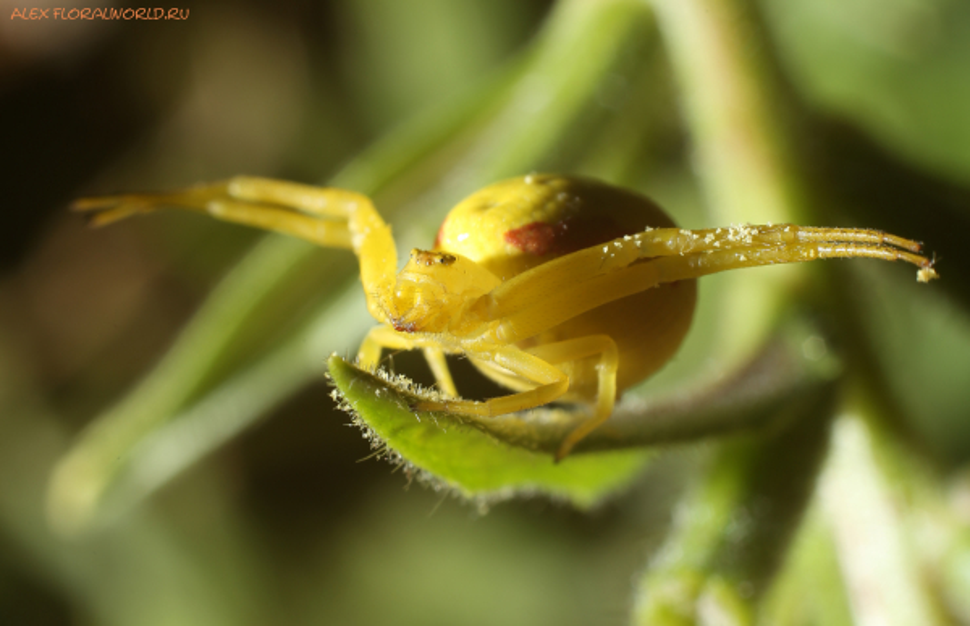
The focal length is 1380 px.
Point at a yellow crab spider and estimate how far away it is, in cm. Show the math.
Position in the image: (527, 279)
Opposite edges: (75, 207), (928, 279)
Size in pixels = √((928 − 75)² + (279 − 207)²) = 856 px
Actual size ≈ 2.3 cm
Distance = focal length × actual size / size in pixels = 1380 × 2.3 / 856 = 3.7 cm
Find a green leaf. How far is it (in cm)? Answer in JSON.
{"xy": [471, 445], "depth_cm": 3.6}
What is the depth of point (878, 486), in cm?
4.2
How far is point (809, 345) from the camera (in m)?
0.044
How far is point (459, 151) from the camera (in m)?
0.054
